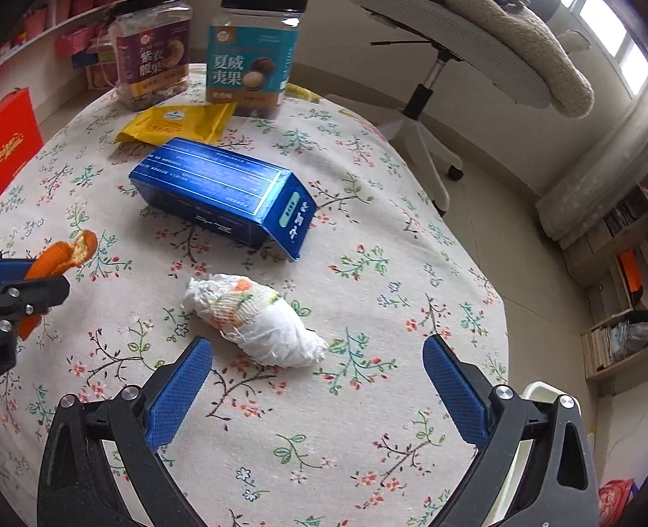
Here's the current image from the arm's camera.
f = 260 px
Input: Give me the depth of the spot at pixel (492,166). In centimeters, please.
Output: 103.8 centimeters
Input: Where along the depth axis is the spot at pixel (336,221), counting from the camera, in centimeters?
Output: 22.1 centimeters
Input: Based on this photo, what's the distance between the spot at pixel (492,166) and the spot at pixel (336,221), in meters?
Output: 1.253 meters
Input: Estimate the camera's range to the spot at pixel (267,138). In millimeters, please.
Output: 247 millimeters
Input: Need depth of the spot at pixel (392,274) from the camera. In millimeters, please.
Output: 209 millimeters
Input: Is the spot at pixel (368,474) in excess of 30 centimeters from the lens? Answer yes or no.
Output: no
